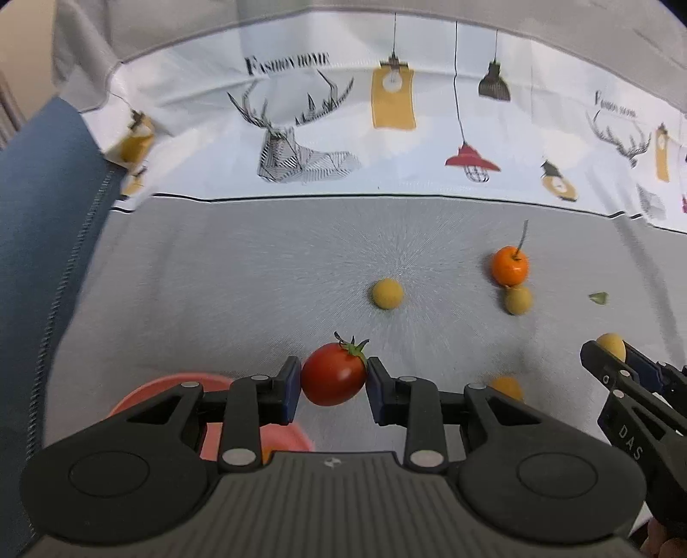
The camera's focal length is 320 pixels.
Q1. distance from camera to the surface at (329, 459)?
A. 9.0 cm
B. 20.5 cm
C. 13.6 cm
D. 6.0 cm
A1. D

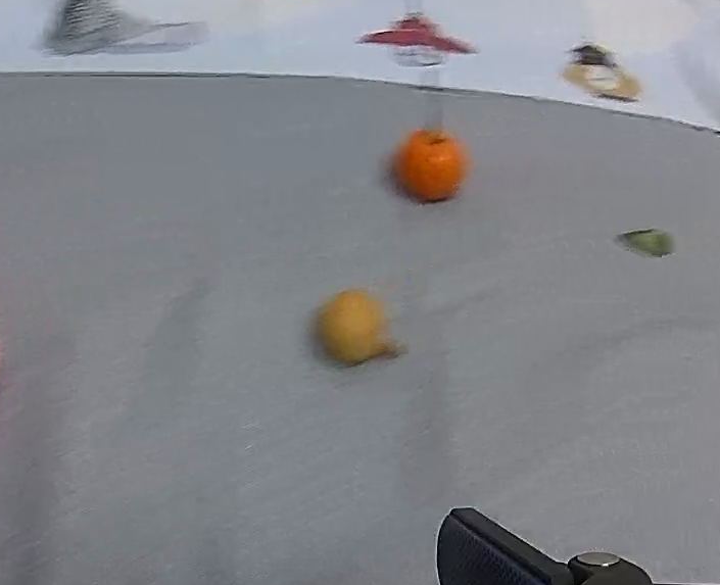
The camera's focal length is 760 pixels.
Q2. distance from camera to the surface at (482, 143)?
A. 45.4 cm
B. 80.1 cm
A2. A

